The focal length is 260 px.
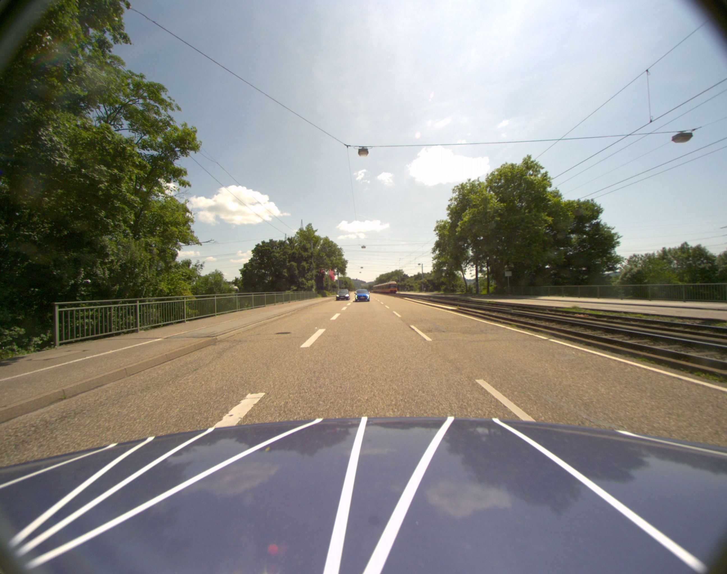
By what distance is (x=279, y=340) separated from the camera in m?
8.30

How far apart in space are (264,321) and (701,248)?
85468 millimetres

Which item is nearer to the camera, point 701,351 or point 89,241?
point 701,351

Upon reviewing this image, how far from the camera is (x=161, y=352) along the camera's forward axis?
6.72 m

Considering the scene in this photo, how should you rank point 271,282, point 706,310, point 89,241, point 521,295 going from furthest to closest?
1. point 271,282
2. point 521,295
3. point 706,310
4. point 89,241

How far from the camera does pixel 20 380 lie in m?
4.82

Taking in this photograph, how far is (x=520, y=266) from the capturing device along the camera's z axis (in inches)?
1557

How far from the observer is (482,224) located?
34260mm

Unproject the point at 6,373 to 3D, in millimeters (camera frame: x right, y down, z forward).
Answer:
(-7385, 1723, 5253)

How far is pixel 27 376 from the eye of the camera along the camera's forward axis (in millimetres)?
5042

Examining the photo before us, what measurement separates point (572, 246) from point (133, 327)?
53.5 m

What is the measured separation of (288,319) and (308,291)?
97.1 ft

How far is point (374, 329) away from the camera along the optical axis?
10530 millimetres

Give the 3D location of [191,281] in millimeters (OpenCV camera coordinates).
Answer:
(-11919, -544, 17522)

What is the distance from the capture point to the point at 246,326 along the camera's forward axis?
36.3ft

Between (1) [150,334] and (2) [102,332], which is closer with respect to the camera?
(2) [102,332]

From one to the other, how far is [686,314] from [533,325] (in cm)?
931

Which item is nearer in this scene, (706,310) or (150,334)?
(150,334)

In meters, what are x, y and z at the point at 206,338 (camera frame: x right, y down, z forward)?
(-5.30, 1.61, 8.52)

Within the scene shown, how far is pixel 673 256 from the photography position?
54.1 m

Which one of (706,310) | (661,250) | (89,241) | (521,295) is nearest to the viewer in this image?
(89,241)

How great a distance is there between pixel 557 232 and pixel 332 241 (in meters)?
39.9

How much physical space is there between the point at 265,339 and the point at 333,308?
12628mm
